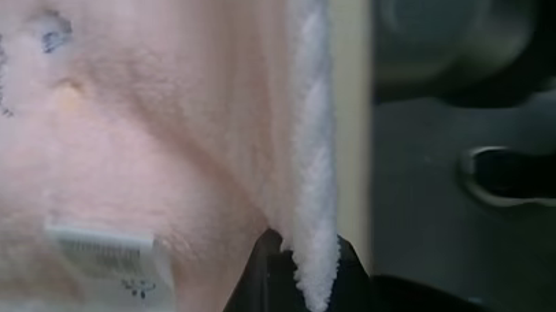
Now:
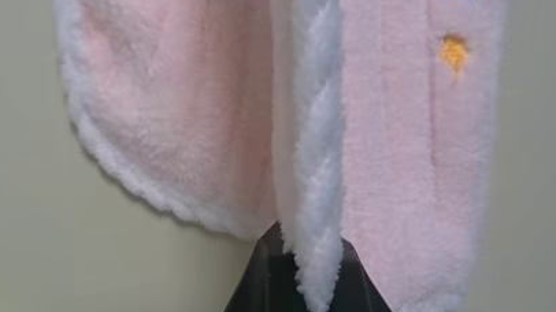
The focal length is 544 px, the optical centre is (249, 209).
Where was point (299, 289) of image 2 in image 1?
on the gripper
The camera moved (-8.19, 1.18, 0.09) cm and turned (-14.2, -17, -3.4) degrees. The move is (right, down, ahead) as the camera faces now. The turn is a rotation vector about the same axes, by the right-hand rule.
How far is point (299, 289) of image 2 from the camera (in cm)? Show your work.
Same point in image 1: it moves with the camera, so can't triangulate
Depth by eye ≈ 9.5 cm
